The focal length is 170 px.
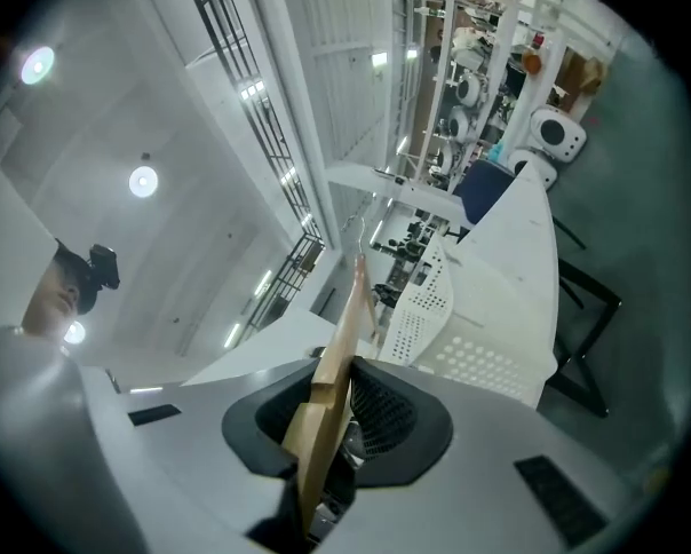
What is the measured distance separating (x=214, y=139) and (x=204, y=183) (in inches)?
38.95

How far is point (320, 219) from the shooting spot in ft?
10.988

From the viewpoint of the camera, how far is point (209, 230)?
3537mm

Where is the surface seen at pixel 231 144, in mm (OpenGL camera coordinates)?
(-2482, 2906, -2783)

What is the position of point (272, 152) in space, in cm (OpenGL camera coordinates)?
(-127.9, 221.1, -252.2)

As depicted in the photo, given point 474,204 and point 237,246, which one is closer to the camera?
point 474,204

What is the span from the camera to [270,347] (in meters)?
2.260

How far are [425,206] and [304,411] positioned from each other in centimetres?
234.3

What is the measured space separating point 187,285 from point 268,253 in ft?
8.773

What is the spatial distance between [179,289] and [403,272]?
6189 mm

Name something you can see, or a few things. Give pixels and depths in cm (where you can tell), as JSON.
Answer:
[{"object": "container", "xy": [430, 302], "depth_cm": 49.1}, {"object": "hanger", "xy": [349, 315]}]

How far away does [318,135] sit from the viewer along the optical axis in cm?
172.7

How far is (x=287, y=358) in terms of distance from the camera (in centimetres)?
219.3

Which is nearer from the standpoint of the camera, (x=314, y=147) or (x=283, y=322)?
(x=314, y=147)

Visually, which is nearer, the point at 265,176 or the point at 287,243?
the point at 265,176

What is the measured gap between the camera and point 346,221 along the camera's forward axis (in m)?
4.073

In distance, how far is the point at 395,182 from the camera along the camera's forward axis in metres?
1.913

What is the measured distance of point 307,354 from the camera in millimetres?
2224
